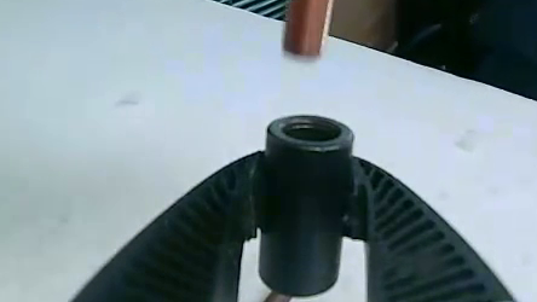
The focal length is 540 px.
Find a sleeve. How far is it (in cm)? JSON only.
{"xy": [304, 202], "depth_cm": 11.6}
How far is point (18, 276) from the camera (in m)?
0.278
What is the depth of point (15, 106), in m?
0.416
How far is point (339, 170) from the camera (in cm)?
11.6
